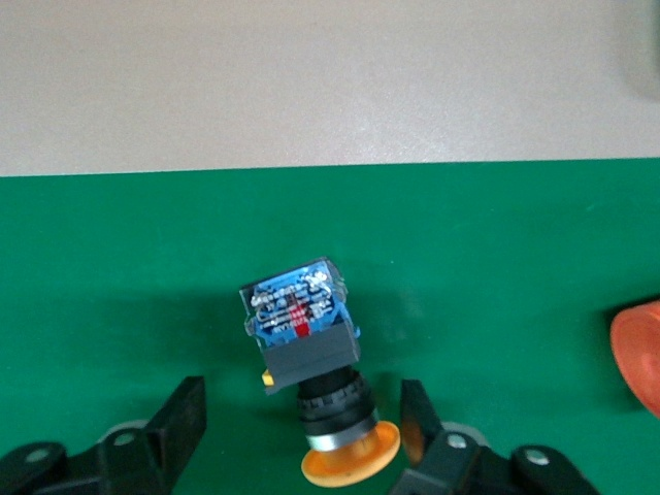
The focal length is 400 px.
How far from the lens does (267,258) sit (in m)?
0.16

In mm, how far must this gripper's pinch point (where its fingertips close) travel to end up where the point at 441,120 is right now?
170

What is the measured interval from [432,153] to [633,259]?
0.376 feet

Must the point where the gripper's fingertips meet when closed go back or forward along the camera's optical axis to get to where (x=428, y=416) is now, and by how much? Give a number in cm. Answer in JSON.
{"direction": "back", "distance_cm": 4.1}

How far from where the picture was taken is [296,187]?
160 millimetres

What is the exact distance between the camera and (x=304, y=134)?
0.23 metres

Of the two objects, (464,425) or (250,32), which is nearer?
(464,425)

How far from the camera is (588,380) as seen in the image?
0.16 m

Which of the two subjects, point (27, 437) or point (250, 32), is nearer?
point (27, 437)

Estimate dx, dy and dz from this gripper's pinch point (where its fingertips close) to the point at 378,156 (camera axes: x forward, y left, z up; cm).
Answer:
(7.1, -3.8, 11.4)

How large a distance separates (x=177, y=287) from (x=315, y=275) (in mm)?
60

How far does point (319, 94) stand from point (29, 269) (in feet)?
0.55

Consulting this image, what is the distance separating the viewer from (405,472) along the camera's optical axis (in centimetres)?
9.0

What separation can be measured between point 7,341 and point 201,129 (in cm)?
14.2

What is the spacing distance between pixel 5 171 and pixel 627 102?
37.1cm

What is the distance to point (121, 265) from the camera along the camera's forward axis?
0.528ft

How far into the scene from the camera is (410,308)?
0.16 m

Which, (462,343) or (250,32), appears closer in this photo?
(462,343)

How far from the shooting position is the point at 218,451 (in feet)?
0.53

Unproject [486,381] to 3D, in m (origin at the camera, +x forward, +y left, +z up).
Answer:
(0.162, -0.063, -0.054)

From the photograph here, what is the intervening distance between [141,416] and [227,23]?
0.701 feet

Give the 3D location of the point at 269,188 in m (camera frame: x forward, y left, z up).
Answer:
(0.160, 0.025, 0.024)

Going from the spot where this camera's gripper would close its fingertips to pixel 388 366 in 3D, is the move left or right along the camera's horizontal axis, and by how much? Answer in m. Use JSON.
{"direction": "right", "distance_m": 0.033}

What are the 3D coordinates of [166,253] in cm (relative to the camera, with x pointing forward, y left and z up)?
(16.1, 6.7, -0.2)

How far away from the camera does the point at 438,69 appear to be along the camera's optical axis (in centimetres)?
23.3
